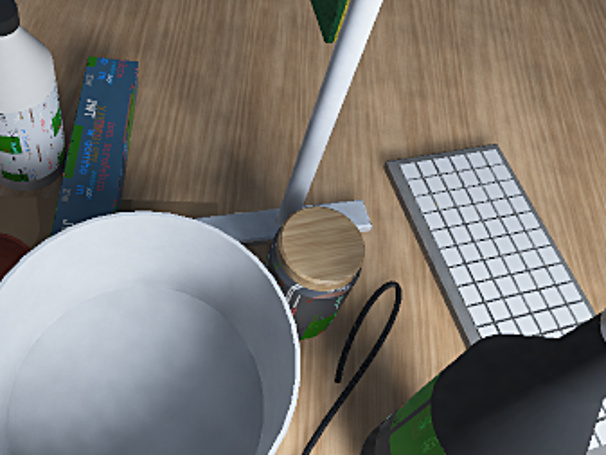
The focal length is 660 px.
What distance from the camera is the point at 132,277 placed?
534 mm

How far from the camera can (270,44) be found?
72.6cm

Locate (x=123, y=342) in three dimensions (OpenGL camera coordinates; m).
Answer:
(-0.142, -0.089, -0.524)

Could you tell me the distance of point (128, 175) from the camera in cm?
60.5

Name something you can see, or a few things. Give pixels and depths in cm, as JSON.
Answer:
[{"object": "jar", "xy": [315, 265], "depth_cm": 47.5}]

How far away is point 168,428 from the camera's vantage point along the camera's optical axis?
1.643ft

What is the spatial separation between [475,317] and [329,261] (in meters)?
0.176

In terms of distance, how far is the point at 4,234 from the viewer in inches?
20.82

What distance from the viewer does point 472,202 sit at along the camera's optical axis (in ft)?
2.146

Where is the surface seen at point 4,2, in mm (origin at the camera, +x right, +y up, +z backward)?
(-209, 157, -440)

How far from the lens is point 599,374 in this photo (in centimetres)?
29.6

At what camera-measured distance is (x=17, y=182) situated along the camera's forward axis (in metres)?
0.563
